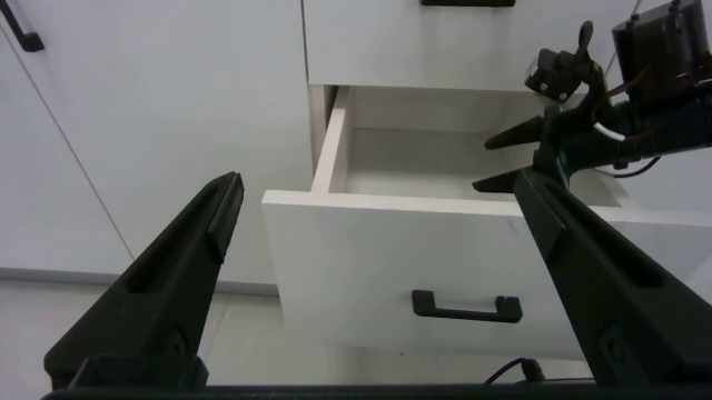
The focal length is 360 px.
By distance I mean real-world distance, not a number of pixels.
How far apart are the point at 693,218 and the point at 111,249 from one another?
823mm

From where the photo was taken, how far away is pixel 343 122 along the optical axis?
481 millimetres

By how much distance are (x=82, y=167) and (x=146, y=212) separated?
0.114 metres

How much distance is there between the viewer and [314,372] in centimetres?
69.9

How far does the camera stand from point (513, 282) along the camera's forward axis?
1.079ft

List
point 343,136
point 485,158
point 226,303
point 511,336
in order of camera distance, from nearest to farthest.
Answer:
point 511,336 → point 343,136 → point 485,158 → point 226,303

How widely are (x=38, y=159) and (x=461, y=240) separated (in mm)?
656

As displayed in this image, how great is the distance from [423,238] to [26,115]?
60.6cm

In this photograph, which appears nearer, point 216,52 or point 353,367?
point 216,52

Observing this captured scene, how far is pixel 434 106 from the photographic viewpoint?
26.24 inches

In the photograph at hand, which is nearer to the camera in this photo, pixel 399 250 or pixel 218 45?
pixel 399 250

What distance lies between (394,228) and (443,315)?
105mm

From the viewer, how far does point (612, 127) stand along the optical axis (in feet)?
1.041

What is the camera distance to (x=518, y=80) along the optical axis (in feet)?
1.538

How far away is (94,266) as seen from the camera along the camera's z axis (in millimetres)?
718

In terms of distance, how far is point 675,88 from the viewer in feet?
0.899

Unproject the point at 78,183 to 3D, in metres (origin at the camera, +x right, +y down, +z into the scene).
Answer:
(-0.455, -0.041, 0.600)

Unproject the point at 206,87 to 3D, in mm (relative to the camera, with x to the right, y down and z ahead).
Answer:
(-201, -163, 492)

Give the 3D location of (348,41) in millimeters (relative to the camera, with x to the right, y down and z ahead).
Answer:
(-10, -204, 449)

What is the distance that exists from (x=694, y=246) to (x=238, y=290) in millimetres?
744

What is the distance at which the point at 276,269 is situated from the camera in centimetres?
33.9

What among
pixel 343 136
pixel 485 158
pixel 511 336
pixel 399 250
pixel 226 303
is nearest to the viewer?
pixel 399 250

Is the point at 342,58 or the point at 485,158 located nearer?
the point at 342,58
